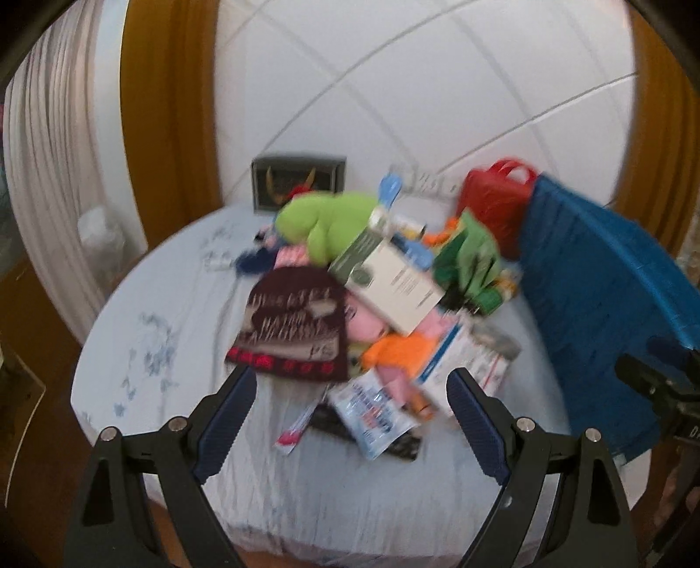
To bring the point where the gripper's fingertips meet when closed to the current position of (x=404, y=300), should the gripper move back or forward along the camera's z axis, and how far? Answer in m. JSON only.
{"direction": "forward", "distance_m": 0.211}

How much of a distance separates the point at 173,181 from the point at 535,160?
121.9cm

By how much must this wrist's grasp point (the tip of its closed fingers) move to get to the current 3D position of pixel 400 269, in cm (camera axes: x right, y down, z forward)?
(6.7, -6.9, 21.0)

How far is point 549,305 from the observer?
41.1cm

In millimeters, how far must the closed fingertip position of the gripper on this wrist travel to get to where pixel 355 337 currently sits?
221

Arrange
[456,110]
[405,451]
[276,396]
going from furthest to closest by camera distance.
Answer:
[456,110], [276,396], [405,451]

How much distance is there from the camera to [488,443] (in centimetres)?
6.8

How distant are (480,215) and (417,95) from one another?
0.391 metres

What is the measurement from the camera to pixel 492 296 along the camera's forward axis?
0.497 m

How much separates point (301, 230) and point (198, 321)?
25.7cm

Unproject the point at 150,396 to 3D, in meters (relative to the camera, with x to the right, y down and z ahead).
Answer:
(-0.315, 0.159, 0.321)

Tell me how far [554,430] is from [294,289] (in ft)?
1.598

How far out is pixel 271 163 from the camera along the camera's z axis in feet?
2.288

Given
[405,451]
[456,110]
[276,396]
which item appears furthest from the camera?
[456,110]

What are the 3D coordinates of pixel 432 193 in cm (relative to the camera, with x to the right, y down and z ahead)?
(26.0, -32.3, 77.3)

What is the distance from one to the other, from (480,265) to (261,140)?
2.517ft

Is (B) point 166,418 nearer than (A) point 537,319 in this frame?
Yes

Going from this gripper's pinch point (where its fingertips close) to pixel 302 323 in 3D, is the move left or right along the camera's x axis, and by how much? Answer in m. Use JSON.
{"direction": "left", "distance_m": 0.060}

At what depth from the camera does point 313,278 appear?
14.13 inches

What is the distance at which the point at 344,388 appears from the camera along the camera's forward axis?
1.089 ft

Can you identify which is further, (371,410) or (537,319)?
(537,319)

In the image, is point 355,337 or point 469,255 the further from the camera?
point 469,255

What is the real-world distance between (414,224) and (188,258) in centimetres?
62.0

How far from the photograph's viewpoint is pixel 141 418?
0.951 feet

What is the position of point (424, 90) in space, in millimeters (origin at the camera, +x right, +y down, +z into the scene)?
(215, -587, 578)

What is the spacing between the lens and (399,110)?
63.5 cm

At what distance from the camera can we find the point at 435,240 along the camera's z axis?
0.606m
